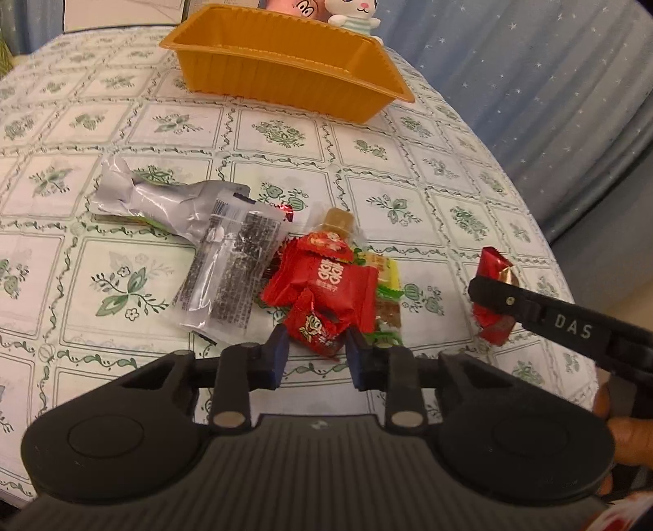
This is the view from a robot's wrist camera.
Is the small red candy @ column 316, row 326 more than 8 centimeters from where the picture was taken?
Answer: yes
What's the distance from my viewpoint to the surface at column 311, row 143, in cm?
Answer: 28.3 centimeters
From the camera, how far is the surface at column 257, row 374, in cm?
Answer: 9.2 centimeters
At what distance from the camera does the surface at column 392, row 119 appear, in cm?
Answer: 37.5 centimeters
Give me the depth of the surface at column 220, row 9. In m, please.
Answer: 0.314 meters
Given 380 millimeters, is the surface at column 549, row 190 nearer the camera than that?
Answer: no
